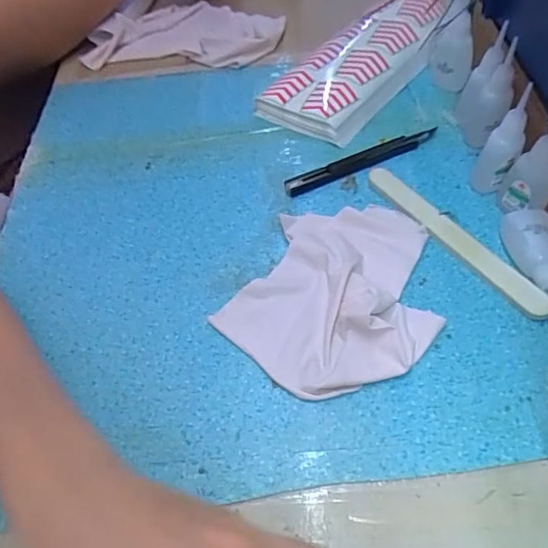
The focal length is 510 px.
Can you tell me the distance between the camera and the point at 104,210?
432mm

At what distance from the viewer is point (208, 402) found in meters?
0.319

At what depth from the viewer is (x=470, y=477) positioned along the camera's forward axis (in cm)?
27.4

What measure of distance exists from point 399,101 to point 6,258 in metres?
0.366

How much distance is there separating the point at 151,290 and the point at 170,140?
0.167 meters

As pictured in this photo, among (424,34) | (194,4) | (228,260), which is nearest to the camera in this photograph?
(228,260)

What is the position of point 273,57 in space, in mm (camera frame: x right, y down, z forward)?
(0, -223, 537)

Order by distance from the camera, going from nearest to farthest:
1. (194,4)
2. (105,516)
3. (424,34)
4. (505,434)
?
1. (105,516)
2. (505,434)
3. (424,34)
4. (194,4)

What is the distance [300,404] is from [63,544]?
0.497 ft

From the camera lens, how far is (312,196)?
420 millimetres

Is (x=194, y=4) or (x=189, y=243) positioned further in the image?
(x=194, y=4)

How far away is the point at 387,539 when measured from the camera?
261 mm

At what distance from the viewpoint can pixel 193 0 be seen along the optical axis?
0.630 metres

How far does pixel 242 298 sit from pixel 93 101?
0.999ft

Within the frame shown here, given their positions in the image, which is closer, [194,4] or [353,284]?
[353,284]

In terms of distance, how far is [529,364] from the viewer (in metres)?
0.310

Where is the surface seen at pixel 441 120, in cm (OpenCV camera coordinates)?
(15.1, -13.7, 45.6)

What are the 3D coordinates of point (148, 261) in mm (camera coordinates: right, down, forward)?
(-96, -9, 395)

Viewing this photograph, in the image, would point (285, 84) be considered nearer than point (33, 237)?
No

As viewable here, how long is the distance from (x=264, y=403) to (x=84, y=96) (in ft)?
1.294

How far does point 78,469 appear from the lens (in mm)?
217

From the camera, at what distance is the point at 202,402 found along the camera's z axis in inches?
12.56

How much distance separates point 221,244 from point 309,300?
0.090 metres
